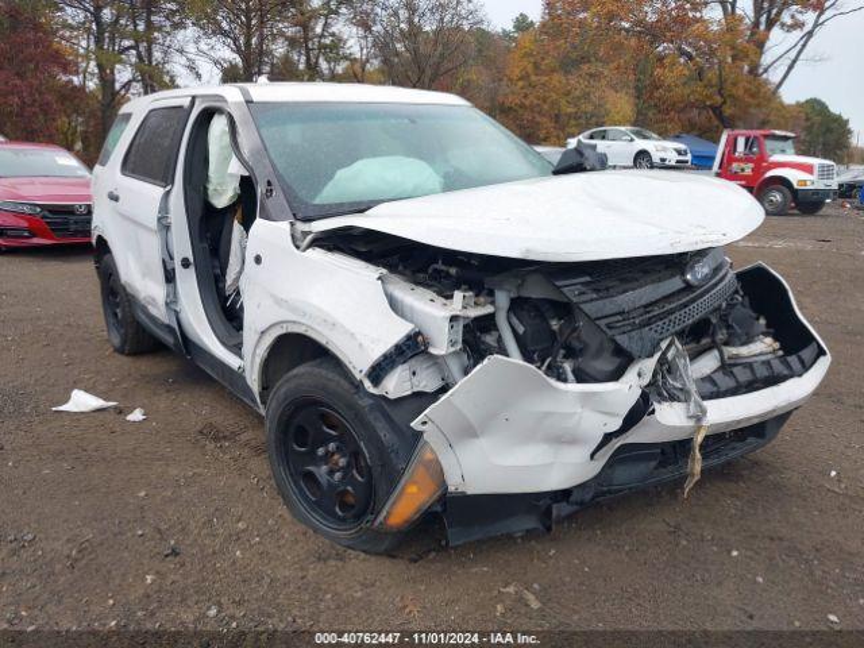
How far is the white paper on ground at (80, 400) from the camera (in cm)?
425.4
